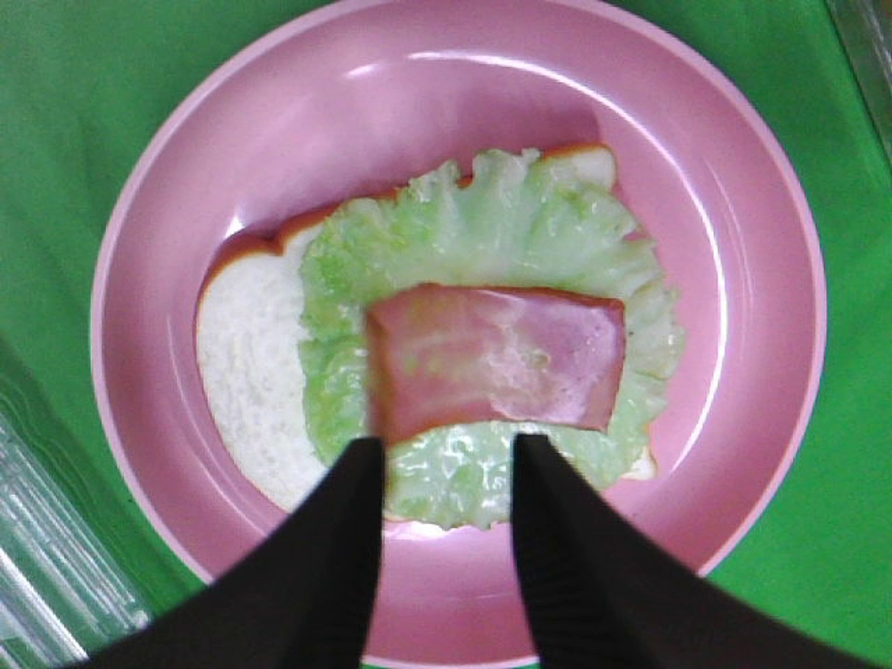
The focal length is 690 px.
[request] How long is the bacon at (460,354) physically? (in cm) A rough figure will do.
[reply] Around 7 cm, longest side.
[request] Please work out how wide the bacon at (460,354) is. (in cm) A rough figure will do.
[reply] I'd estimate 4 cm.
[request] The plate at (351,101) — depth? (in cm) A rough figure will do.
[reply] I'd say 20 cm.
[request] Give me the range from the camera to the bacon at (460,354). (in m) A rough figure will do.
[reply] Estimated at 0.19 m.
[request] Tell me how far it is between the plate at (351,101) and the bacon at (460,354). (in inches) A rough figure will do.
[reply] Looks like 3 in.
